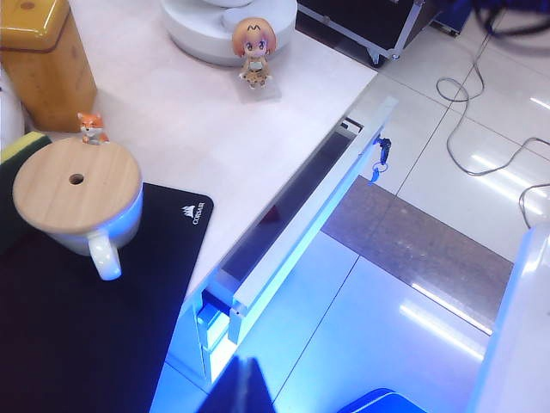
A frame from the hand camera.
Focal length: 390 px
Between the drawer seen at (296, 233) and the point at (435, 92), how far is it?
159 centimeters

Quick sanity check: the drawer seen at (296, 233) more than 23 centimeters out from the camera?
yes

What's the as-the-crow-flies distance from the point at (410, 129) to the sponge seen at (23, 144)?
150 centimeters

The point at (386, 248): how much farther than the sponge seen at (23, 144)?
94 centimeters

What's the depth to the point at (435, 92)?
178 centimeters

